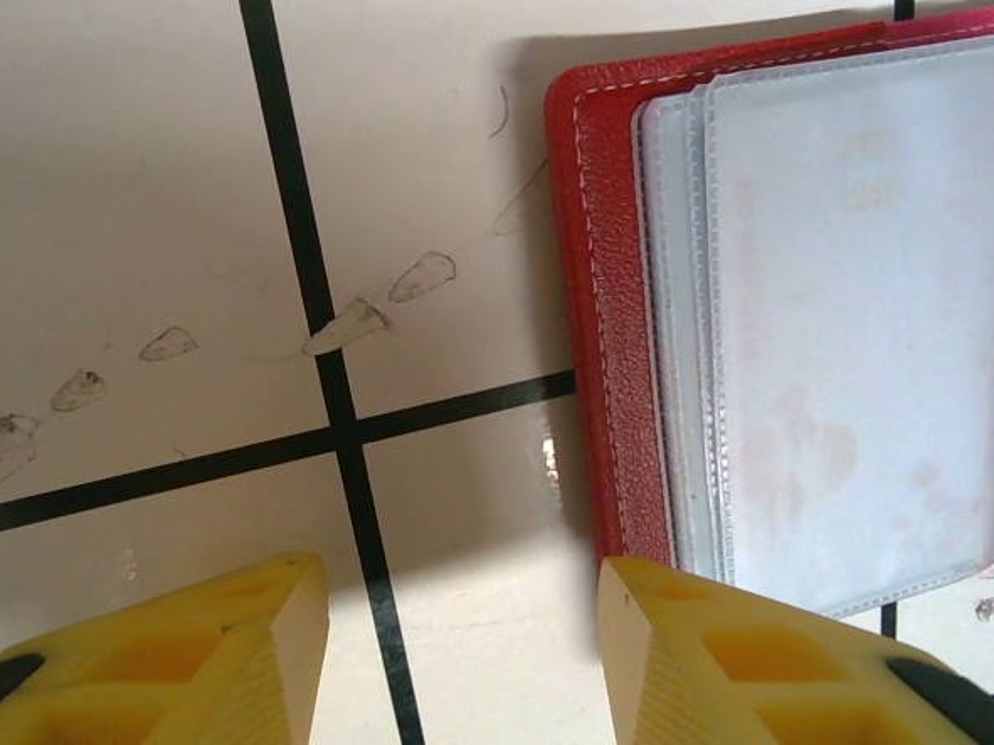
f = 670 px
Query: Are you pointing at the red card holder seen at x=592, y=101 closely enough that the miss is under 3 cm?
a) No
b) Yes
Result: a) No
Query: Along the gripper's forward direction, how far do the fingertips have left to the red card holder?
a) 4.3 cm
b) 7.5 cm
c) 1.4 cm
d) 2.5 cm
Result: d) 2.5 cm
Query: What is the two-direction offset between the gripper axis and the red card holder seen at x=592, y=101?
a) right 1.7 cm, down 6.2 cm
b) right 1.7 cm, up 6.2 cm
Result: b) right 1.7 cm, up 6.2 cm
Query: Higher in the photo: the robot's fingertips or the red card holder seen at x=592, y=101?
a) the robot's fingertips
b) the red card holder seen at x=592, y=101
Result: b) the red card holder seen at x=592, y=101
